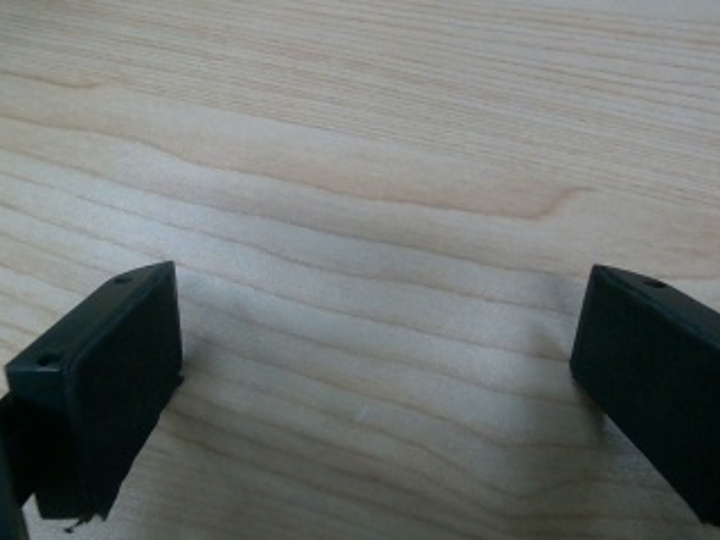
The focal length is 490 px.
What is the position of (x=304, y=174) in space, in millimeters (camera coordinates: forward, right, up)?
(123, -14, 24)

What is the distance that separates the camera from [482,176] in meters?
0.126

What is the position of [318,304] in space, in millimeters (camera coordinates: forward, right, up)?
(107, -9, -8)

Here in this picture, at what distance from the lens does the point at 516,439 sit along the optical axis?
9.6 cm

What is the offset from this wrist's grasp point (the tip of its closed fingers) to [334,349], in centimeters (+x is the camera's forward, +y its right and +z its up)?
(-1.0, -0.7, -1.0)

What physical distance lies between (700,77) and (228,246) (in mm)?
142

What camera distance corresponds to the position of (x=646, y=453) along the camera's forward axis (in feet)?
0.250

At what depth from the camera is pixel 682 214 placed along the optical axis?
123 mm

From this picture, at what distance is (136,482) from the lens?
8.8 cm

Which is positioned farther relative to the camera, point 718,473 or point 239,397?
point 239,397

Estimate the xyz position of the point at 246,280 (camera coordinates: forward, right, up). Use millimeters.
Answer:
(109, -26, -2)

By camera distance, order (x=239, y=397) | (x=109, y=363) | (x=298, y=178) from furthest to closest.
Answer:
(x=298, y=178) > (x=239, y=397) > (x=109, y=363)

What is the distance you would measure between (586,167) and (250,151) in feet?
0.283

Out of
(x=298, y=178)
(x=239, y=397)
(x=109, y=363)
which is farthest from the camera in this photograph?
(x=298, y=178)

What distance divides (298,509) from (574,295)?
7.3 centimetres

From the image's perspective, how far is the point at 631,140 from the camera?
13.3 centimetres

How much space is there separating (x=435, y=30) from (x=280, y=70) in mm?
50

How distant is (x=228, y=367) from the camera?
0.326 feet

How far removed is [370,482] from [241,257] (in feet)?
0.181

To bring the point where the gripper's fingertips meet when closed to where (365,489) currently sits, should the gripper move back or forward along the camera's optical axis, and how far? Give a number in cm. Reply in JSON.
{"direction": "back", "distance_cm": 2.2}

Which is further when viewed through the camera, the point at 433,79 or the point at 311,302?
the point at 433,79

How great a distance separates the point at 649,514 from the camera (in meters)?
0.091

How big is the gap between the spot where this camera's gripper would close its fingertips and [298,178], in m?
0.035

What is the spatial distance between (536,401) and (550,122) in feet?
0.252

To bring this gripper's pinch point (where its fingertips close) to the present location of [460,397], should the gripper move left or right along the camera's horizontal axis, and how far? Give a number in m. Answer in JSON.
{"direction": "right", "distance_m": 0.019}

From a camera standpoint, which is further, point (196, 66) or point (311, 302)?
point (196, 66)

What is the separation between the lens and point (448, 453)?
0.309ft
